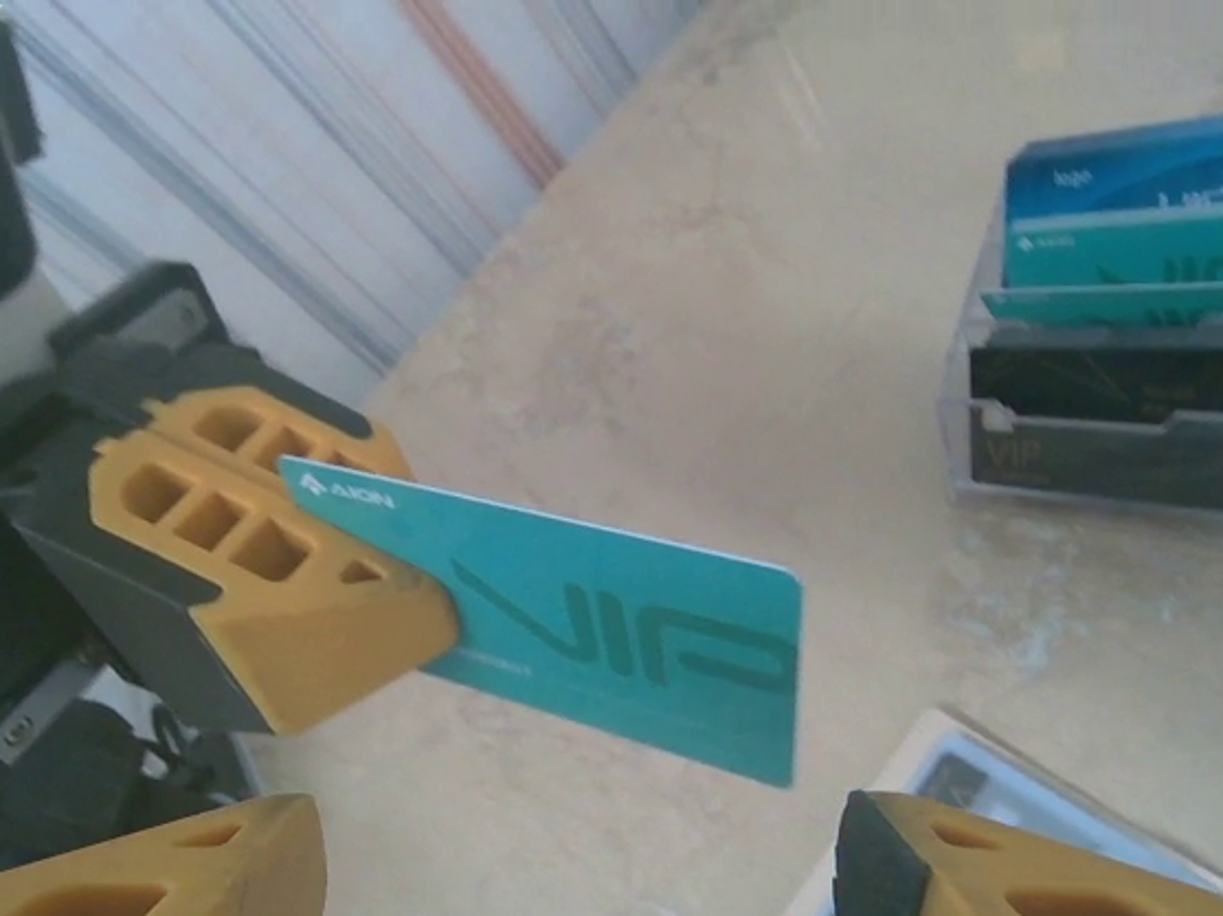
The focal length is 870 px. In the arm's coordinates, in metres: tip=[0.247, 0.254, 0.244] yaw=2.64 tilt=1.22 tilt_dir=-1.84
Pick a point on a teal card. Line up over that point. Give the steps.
Teal card: pixel (618, 622)
Spot straight below the gripper: below the picture
Error right in the picture ≈ -0.005 m
Error up in the picture ≈ 0.037 m
Picture right, in the arm's axes = (cos(yaw), sin(yaw)) = (cos(2.64), sin(2.64)) = (-0.877, 0.481)
Picture up, in the arm's axes = (-sin(yaw), cos(yaw)) = (-0.481, -0.877)
Move = error right × picture right + error up × picture up = -0.005 × (-0.877, 0.481) + 0.037 × (-0.481, -0.877) = (-0.013, -0.035) m
Target = tip + move = (0.247, 0.254) + (-0.013, -0.035) = (0.234, 0.219) m
Distance to move = √((-0.013)² + (-0.035)²) = 0.037 m
Lined up before the move (within 0.02 m)? 0.037 ≥ 0.02, so no
